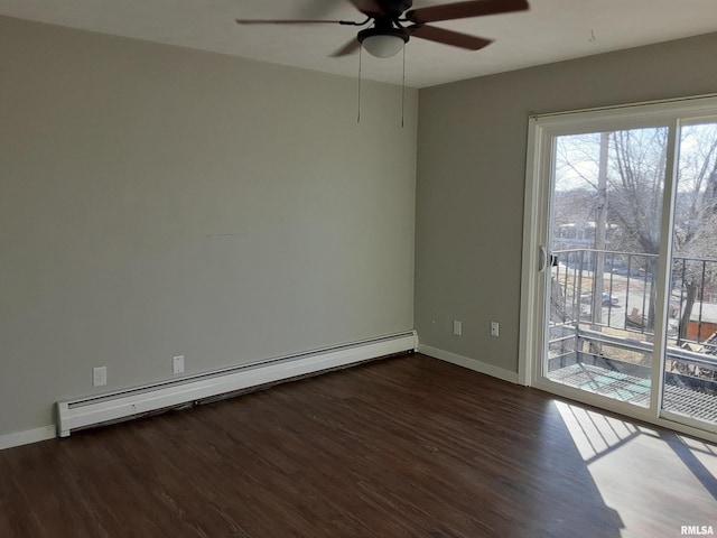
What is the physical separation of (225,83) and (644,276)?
3.15 meters

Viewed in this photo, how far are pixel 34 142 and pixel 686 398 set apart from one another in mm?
4296

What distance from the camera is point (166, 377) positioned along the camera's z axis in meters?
3.71

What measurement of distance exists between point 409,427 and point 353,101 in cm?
266

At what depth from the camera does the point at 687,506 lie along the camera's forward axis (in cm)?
257

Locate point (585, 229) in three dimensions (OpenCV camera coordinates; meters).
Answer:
(1.64, -0.29, 3.86)

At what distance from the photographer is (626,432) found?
3391 millimetres

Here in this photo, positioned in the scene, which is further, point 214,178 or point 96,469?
point 214,178

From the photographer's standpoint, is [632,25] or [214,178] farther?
[214,178]

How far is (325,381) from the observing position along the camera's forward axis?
4.34 meters

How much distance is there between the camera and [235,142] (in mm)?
3854

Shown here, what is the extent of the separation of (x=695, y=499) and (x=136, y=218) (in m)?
3.53

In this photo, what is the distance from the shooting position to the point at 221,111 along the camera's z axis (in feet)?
12.3

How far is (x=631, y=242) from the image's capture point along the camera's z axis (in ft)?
11.8

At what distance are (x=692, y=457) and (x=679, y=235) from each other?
1.34 meters

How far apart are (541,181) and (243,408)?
277 centimetres

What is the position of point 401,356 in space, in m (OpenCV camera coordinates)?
(0.41, 0.83, 5.01)

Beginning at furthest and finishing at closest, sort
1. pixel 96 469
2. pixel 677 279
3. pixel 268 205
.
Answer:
pixel 268 205
pixel 677 279
pixel 96 469

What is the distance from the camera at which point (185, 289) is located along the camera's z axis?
372cm

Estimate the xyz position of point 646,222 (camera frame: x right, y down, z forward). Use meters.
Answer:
(1.90, -0.31, 3.51)

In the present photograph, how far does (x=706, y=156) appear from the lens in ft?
10.6

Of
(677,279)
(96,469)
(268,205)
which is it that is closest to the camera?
(96,469)

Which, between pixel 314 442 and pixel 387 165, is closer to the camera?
pixel 314 442
